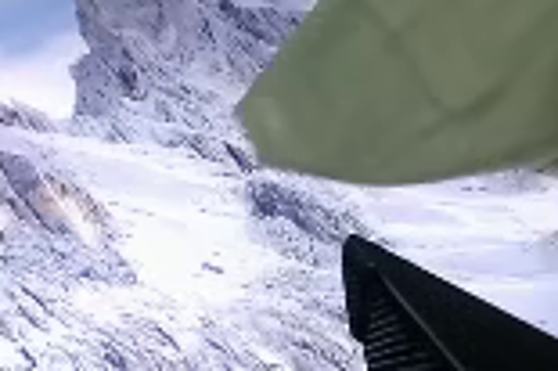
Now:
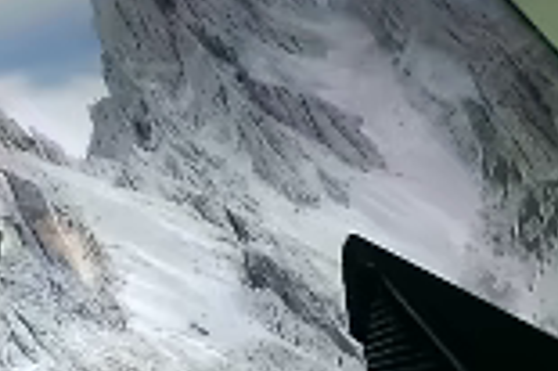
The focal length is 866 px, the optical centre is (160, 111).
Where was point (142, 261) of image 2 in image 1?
[144, 211]
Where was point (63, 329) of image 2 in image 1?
[71, 294]
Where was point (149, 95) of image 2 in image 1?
[130, 43]
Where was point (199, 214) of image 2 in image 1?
[197, 153]
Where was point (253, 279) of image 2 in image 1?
[262, 208]
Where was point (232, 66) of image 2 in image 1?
out of view
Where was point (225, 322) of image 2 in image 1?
[238, 256]
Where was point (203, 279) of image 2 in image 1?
[210, 218]
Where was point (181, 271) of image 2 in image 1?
[187, 215]
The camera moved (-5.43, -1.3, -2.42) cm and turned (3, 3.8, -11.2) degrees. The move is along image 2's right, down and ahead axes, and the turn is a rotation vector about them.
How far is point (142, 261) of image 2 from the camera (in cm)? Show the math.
In image 1: (144, 211)
Lens distortion: small
With the camera's turn undone = (144, 211) rotated by (-3, -3.8, 11.2) degrees = (63, 247)
Disparity in x = 63 − 142 = -79 px
Pixels from centre = 63 − 160 = -97 px
Depth = (focal length × move right − pixels from centre × move ahead) ÷ disparity = (866 × (-5.43) − (-97) × (-2.42)) ÷ (-79) = (-4702.38 − 234.74) ÷ (-79) = -4937.12 ÷ (-79) = 62.5 cm
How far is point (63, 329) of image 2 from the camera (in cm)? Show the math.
In image 1: (71, 294)
Lens distortion: small
With the camera's turn undone = (71, 294) rotated by (-3, -3.8, 11.2) degrees = (-28, 317)
Disparity in x = -28 − 63 = -91 px
Pixels from centre = -28 − 160 = -188 px
Depth = (focal length × move right − pixels from centre × move ahead) ÷ disparity = (866 × (-5.43) − (-188) × (-2.42)) ÷ (-91) = (-4702.38 − 454.96) ÷ (-91) = -5157.34 ÷ (-91) = 56.7 cm
